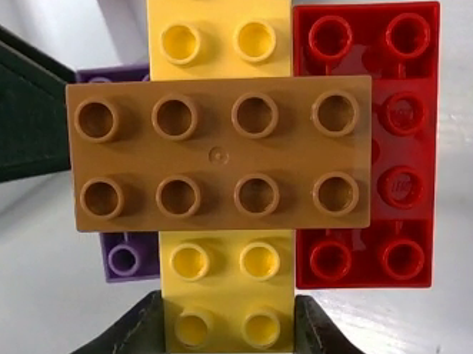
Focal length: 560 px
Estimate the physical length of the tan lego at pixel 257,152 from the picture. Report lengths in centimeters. 6.2 centimetres or so.
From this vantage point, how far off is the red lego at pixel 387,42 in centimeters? About 12.0 centimetres from the camera.
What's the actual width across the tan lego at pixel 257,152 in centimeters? The tan lego at pixel 257,152: about 3.0 centimetres.
